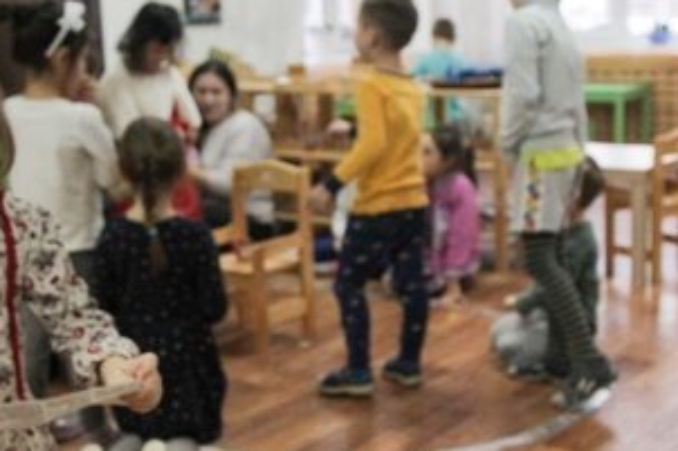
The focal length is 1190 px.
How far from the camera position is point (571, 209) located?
339 cm

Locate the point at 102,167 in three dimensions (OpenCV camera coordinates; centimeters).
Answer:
(-61, -15, 306)

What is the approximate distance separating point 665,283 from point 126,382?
3.74 meters

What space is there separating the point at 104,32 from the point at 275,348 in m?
2.48

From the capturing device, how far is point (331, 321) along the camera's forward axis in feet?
14.2

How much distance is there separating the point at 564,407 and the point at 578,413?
0.05 metres

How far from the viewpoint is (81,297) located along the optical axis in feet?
5.17

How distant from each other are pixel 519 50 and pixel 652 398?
1069 millimetres

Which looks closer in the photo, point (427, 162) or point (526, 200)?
point (526, 200)

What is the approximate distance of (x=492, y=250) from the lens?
532cm

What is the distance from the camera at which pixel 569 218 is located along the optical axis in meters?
3.41

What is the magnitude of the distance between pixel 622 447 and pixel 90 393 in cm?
208

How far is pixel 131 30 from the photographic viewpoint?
153 inches

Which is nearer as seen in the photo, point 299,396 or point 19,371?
point 19,371

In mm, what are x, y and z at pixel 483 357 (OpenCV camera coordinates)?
(466, 427, 3839)

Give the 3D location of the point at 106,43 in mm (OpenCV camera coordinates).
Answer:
(-1147, -897, 5916)

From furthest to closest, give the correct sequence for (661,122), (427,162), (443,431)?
(661,122) → (427,162) → (443,431)

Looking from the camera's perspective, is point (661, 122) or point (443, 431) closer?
point (443, 431)

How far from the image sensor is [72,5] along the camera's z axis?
122 inches

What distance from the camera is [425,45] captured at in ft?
27.6

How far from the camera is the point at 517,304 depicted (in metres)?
3.71

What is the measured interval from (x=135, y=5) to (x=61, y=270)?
15.3 feet

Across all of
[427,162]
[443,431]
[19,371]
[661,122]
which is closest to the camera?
[19,371]
